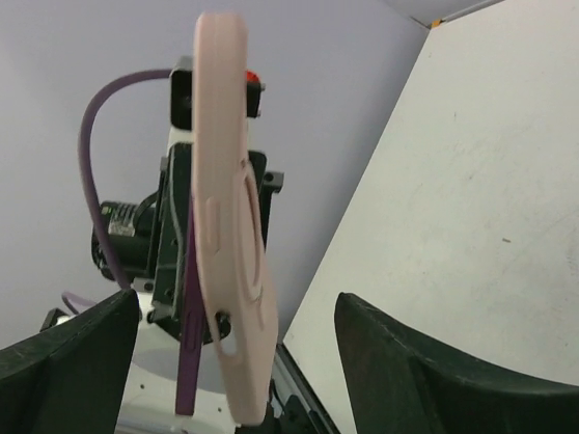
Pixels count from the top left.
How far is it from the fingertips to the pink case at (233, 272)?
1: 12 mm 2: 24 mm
2
